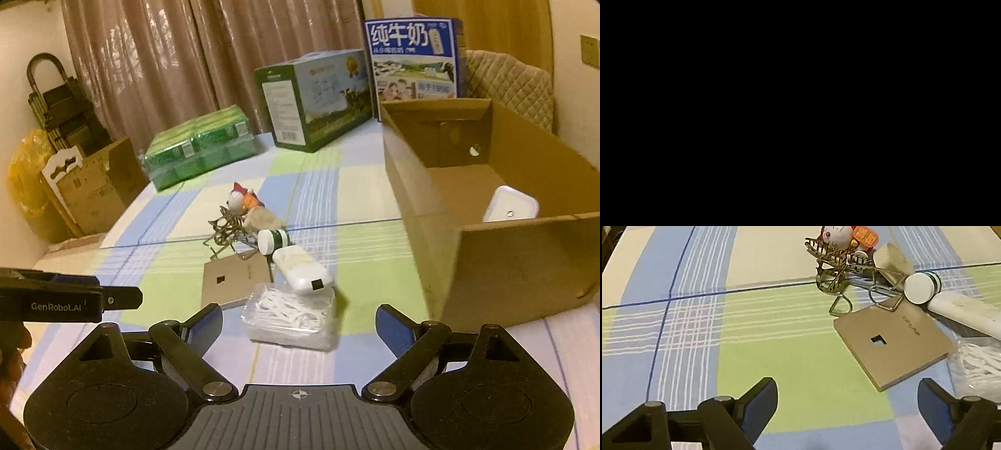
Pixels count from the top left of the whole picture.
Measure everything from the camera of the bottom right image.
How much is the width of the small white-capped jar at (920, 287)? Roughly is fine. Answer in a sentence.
I'd put it at 0.04 metres.

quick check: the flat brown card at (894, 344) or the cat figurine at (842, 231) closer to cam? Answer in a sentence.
It looks like the flat brown card is nearer.

